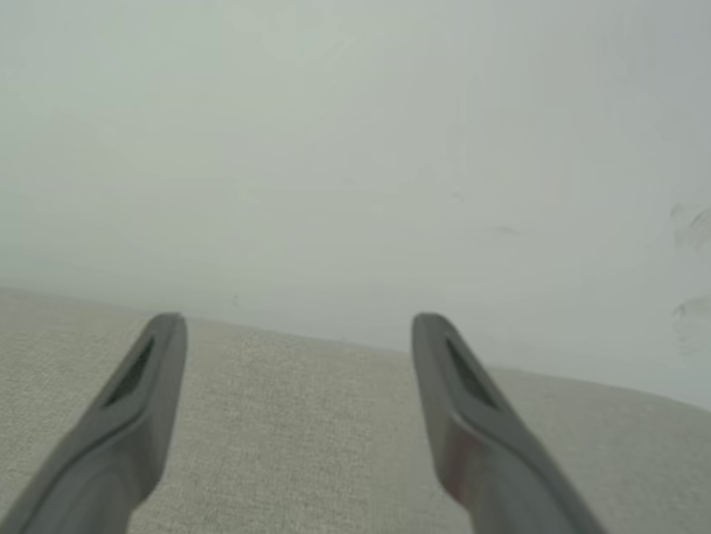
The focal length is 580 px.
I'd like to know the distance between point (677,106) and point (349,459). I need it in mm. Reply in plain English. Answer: Estimated: 436 millimeters.
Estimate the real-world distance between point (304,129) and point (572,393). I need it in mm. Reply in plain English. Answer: I get 334 millimeters.
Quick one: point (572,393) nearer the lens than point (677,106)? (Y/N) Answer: Y
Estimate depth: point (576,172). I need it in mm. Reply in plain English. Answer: It's roughly 565 millimeters from the lens.
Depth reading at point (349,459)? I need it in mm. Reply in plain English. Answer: Roughly 333 millimeters from the viewpoint.
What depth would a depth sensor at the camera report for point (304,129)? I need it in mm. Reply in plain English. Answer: Its depth is about 559 millimeters.
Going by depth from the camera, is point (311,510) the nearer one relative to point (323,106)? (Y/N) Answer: Y
